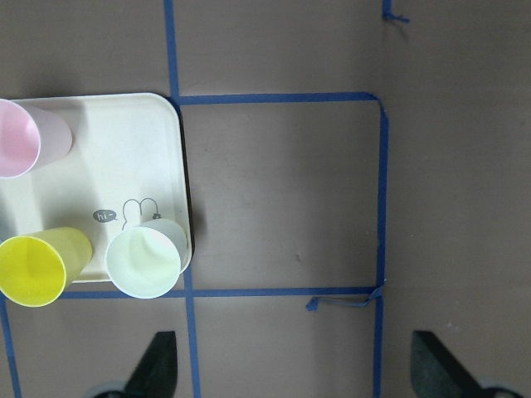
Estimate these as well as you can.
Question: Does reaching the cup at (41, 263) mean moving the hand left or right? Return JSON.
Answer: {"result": "left"}

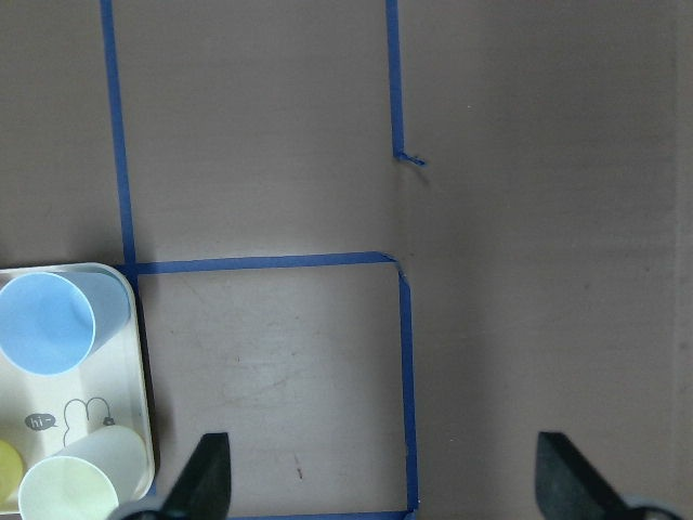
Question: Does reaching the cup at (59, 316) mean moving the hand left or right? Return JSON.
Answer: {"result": "left"}

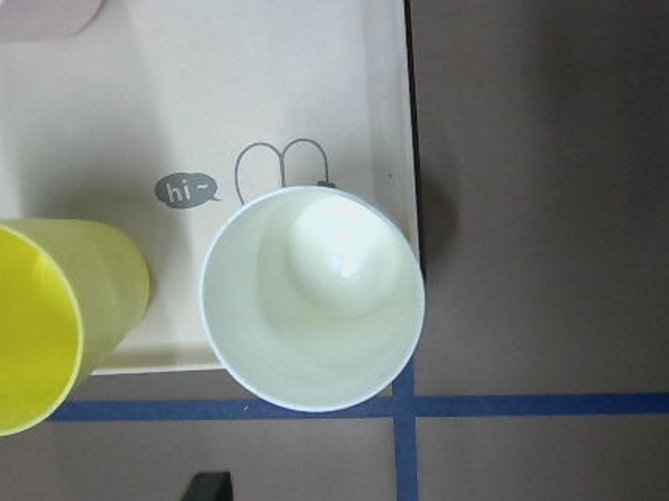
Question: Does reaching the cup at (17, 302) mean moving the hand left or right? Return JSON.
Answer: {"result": "left"}

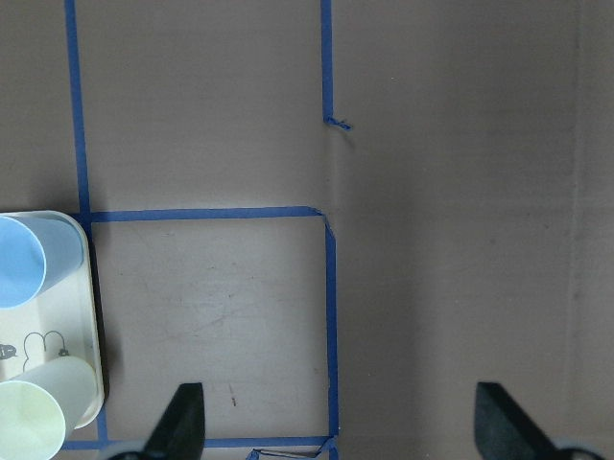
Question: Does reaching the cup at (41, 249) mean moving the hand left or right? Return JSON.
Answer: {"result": "left"}

